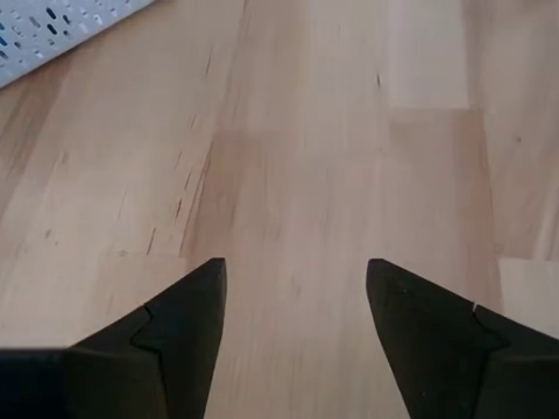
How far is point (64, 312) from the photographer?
0.17 metres

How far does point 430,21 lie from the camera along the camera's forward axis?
0.735 feet

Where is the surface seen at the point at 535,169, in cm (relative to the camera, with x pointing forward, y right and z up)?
(18.1, 12.0, 1.9)

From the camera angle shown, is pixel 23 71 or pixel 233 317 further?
pixel 23 71

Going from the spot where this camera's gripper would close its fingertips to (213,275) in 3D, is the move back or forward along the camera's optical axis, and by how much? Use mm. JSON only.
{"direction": "back", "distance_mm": 17}

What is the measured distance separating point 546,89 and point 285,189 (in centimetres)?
14.4

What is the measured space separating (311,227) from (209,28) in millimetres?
152

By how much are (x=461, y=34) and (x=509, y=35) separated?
2.5cm

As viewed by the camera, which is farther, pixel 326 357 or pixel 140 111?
pixel 140 111

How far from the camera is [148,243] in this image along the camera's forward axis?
18.5cm

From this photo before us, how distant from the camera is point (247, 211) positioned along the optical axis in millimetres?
187

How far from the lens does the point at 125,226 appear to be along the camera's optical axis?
190 mm

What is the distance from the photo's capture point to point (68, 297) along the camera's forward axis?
0.585 ft

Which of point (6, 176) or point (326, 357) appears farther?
point (6, 176)

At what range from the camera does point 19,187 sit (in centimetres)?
20.7

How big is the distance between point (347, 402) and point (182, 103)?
177 mm

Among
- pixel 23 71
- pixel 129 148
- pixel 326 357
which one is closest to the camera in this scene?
pixel 326 357

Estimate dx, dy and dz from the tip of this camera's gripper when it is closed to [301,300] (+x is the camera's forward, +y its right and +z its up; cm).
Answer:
(5.7, 0.3, -2.0)

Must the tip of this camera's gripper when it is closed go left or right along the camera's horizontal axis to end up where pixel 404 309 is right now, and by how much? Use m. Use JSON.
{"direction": "right", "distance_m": 0.022}

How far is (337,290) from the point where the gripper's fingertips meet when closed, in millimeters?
63

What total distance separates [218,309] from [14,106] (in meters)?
0.23

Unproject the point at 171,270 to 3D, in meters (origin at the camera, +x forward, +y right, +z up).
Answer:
(0.179, -0.052, -0.029)

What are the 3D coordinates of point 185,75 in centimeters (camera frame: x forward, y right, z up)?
(22.8, -5.7, 8.2)

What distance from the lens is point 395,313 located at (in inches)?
3.50

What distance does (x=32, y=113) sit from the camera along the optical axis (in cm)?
22.9

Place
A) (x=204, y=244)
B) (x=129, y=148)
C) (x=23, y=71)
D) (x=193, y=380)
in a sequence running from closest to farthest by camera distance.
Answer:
(x=193, y=380)
(x=204, y=244)
(x=129, y=148)
(x=23, y=71)

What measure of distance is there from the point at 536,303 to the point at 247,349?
0.397 feet
